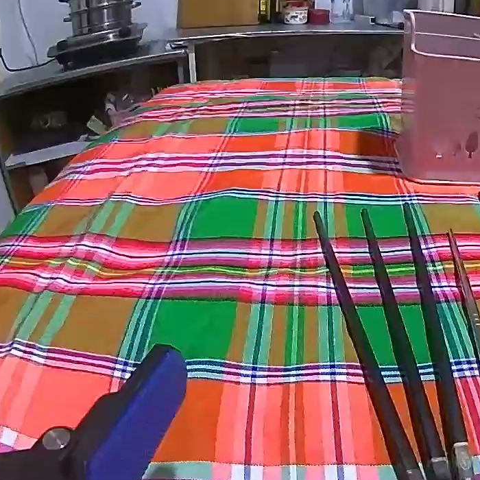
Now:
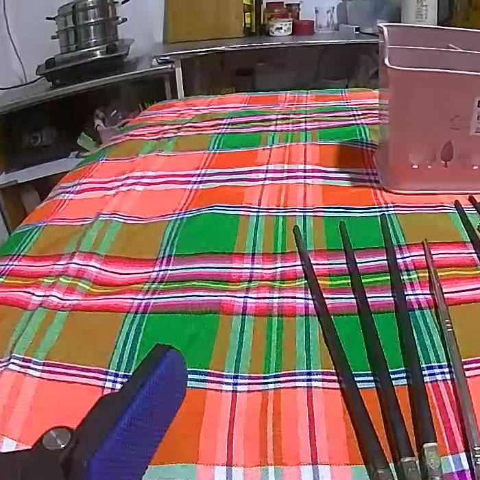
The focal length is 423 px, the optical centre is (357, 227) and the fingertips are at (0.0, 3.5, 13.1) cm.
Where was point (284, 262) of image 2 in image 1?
[304, 250]
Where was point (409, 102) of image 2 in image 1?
[434, 90]
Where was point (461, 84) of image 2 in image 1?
out of view
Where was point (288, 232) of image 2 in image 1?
[308, 219]
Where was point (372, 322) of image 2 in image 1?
[398, 314]
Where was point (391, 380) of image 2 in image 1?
[419, 375]
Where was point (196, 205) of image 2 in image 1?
[212, 188]
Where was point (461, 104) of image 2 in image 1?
out of view
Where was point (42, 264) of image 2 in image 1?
[49, 245]
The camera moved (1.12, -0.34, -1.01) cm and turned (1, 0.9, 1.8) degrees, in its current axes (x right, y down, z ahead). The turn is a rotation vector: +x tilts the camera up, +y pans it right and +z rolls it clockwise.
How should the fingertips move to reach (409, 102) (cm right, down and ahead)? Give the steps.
Same point in image 1: (434, 90)
Lens distortion: too large to triangulate
Depth by eye ≈ 33.0 cm
Right of the camera ≈ 4.2 cm
Down from the camera ≈ -10.1 cm
Offset = (right, down, depth) - fingertips = (4.2, -10.1, 33.0) - (0.0, 3.5, 13.1) = (4.2, -13.6, 19.9) cm
Between the fingers? no
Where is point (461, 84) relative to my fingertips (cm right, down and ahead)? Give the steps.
Same point in image 1: out of view, so can't triangulate
Depth by eye ≈ 32.0 cm
Right of the camera ≈ 8.4 cm
Down from the camera ≈ -11.6 cm
Offset = (right, down, depth) - fingertips = (8.4, -11.6, 32.0) - (0.0, 3.5, 13.1) = (8.4, -15.1, 18.9) cm
Between the fingers? no
